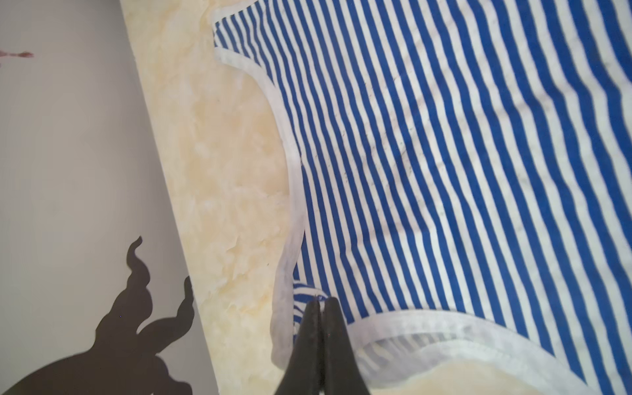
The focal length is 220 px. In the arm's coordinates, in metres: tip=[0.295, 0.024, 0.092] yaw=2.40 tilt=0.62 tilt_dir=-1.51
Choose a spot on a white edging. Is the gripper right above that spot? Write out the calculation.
White edging: pixel (294, 205)
Spot straight below the gripper: (368, 254)
Gap right in the image ≈ -0.067 m
Gap up in the image ≈ 0.033 m
Image right, in the arm's axes = (cos(yaw), sin(yaw)) = (cos(2.40), sin(2.40)) = (-0.737, 0.675)
Image up, in the arm's axes = (-sin(yaw), cos(yaw)) = (-0.675, -0.737)
Move = gap right · image right + gap up · image up = -0.067 · (-0.737, 0.675) + 0.033 · (-0.675, -0.737) = (0.027, -0.070) m
New position = tip + move = (0.295, 0.024) + (0.027, -0.070) = (0.322, -0.046) m
Length of the move = √(0.027² + (-0.070)²) = 0.075 m
Lined up (within 0.02 m)? 0.075 ≥ 0.02, so no
